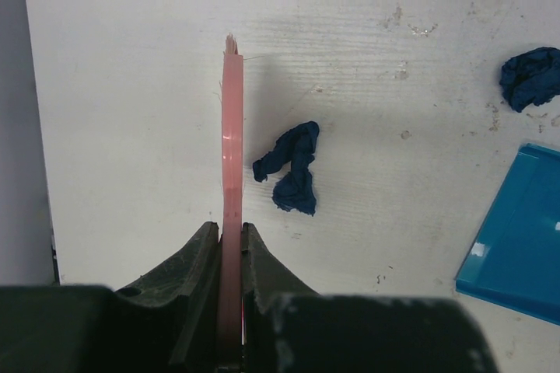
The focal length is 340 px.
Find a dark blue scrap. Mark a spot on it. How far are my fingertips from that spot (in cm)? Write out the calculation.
Where the fingertips would meet: at (230, 229), depth ≈ 14.9 cm
Dark blue scrap: at (538, 71), depth ≈ 22.5 cm
Forward = object depth − fingertip depth = 22.5 − 14.9 = 7.6 cm
Right of the fingertips ≈ 20.6 cm
Down from the fingertips ≈ -9.7 cm
Total distance = √(forward² + right² + down²) = √(7.6² + 20.6² + (-9.7)²) = 24.0 cm
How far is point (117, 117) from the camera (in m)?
0.34
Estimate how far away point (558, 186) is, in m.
0.25
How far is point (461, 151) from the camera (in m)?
0.26
